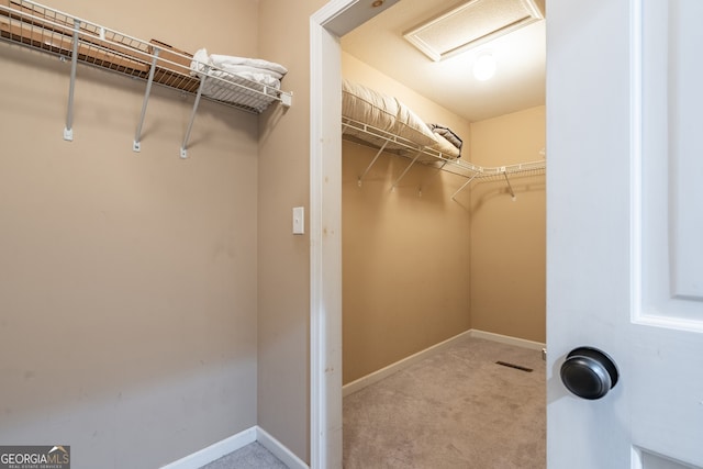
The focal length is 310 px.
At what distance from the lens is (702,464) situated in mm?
391

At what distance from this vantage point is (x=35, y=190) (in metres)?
1.12

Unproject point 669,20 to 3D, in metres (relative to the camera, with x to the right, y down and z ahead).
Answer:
(0.43, -0.29, 0.42)

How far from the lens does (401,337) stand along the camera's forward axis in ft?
8.72

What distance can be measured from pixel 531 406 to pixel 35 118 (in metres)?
2.93

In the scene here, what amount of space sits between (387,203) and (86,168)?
1.90m

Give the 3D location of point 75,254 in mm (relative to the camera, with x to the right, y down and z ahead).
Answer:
(-1063, 76, 1196)

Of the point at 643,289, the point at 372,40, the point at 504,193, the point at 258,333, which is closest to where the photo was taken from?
the point at 643,289

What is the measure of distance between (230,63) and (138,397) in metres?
1.47

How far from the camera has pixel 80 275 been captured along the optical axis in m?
1.21

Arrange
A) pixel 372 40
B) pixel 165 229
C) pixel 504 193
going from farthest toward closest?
pixel 504 193, pixel 372 40, pixel 165 229

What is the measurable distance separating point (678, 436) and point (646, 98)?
0.45 meters

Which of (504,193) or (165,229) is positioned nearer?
(165,229)

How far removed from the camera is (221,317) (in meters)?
1.57

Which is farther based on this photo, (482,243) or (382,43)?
(482,243)

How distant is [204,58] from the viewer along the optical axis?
128 cm

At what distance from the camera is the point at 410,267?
109 inches

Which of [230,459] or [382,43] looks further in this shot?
[382,43]

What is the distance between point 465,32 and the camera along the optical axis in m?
2.00

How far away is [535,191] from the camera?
3.11 m

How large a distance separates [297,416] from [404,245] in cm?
165

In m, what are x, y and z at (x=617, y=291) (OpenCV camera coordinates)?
(0.39, 0.08, 0.45)

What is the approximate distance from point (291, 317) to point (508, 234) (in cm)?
270
